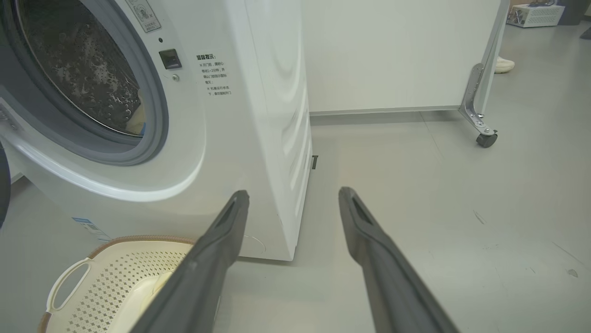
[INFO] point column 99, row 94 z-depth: 51.9 centimetres
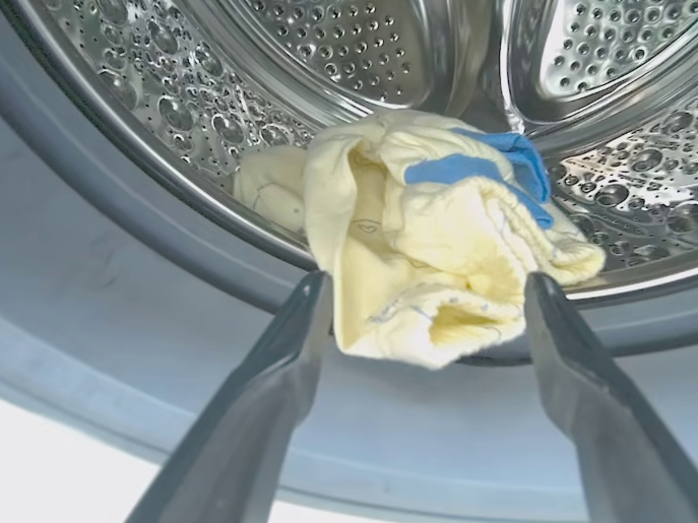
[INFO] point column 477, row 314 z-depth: 15.4 centimetres
